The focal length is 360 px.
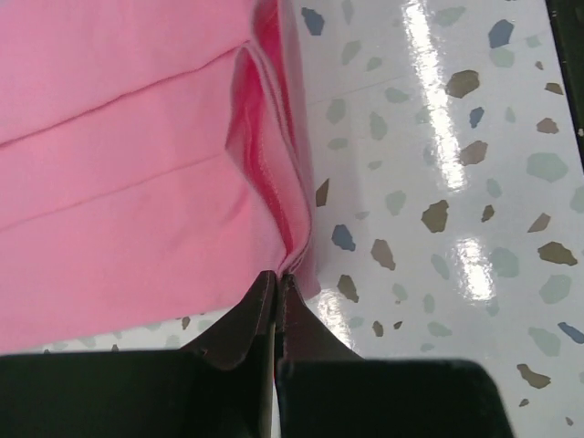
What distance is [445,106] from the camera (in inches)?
8.11

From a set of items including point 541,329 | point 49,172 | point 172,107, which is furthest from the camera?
point 49,172

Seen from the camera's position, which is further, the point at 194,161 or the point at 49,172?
the point at 49,172

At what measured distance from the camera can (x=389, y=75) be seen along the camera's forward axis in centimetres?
21.1

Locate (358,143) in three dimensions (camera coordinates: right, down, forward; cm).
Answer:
(3.7, -4.8, 21.8)

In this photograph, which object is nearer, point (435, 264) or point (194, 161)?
point (435, 264)

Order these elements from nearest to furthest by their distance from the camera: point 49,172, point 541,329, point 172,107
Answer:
point 541,329 < point 172,107 < point 49,172

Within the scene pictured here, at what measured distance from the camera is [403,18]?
0.207m

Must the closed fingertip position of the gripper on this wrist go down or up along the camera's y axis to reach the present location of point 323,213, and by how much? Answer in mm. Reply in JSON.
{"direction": "up", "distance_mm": 29}

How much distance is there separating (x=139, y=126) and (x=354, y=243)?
168 mm

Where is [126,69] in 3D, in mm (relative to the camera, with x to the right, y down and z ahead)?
(-119, -105, 243)

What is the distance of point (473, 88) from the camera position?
0.663 ft

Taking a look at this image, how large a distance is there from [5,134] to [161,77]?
13.9 centimetres

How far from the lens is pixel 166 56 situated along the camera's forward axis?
0.773 feet

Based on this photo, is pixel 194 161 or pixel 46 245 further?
pixel 46 245

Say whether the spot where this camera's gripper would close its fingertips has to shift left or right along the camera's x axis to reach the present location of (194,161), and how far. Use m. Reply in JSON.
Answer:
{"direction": "left", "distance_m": 0.061}

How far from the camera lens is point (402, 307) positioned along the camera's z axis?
220mm

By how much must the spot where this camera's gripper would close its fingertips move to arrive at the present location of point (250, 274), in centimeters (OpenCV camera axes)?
(-2.3, 1.0, 8.6)

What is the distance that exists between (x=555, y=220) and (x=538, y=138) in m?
0.047

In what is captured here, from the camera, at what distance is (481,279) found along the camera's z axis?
8.24 inches

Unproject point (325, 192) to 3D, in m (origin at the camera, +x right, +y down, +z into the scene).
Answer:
(0.017, -0.019, 0.224)

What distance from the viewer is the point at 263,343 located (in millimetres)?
80

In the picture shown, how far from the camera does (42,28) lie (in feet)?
0.837

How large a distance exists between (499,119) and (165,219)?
22.0 cm

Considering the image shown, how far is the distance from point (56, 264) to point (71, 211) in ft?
0.144

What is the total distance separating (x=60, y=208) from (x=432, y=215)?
263mm

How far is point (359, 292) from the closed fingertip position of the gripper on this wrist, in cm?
9.2
